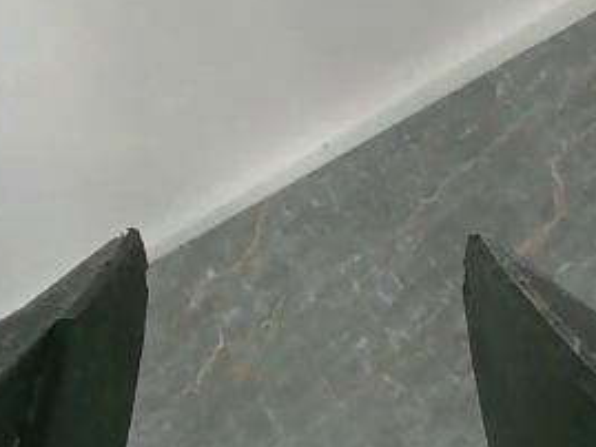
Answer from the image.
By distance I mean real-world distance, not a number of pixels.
Please give distance of the spot at pixel <286, 105> from the spot at pixel <548, 430>. 59.0 cm
Depth estimate for the spot at pixel <428, 29>, please. 64.2 cm
From this vantage point, how far off is the spot at pixel <286, 105>? 67.6 cm
How far is the spot at pixel <291, 209> away from the spot at pixel <428, 29>? 17.5 cm
distance camera the spot at pixel <291, 209> 68.4 cm
How far is the spot at pixel <548, 430> from me, looking through this camera? 9.8 cm
